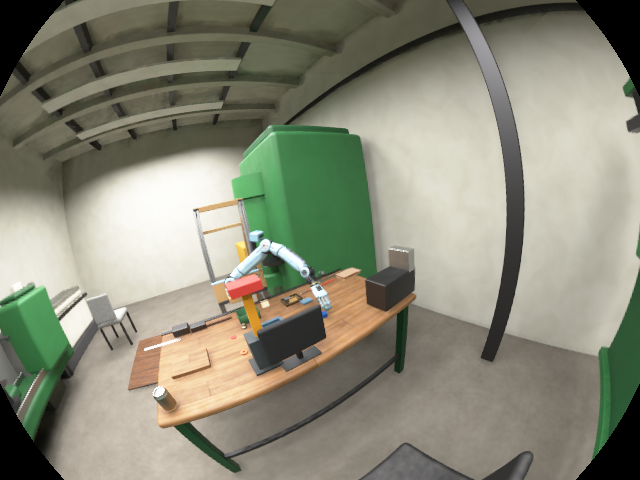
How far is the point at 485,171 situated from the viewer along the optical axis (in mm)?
1502

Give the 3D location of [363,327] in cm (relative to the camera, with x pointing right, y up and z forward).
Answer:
(26.1, -52.4, 117.5)

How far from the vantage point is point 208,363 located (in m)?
0.93

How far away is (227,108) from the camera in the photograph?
146.40 inches

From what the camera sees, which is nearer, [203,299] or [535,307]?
[535,307]

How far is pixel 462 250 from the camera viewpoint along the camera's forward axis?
1.92 m

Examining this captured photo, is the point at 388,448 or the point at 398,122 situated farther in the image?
the point at 398,122

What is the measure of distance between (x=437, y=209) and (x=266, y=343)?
6.976 ft

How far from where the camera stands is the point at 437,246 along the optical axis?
7.165 ft

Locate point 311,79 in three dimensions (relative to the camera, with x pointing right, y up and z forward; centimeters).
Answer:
(-15.6, 294.9, 310.4)

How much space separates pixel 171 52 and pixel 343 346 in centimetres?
364.4

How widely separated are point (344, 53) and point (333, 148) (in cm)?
181.9

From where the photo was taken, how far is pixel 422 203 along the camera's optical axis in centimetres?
222.0

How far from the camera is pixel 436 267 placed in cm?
225.0

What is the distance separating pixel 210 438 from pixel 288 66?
16.734ft

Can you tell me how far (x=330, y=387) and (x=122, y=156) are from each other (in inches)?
243.62

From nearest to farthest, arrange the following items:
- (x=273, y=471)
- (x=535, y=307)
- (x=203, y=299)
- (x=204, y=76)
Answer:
(x=273, y=471) → (x=535, y=307) → (x=204, y=76) → (x=203, y=299)

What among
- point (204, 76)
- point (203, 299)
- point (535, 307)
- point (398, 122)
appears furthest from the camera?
point (203, 299)

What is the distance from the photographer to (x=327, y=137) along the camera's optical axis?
2190 mm

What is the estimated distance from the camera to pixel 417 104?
1846 mm

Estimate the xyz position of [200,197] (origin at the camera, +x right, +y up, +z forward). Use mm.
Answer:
(-2979, 1059, 4619)

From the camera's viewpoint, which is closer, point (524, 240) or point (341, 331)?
point (341, 331)

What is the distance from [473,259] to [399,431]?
70.15 inches
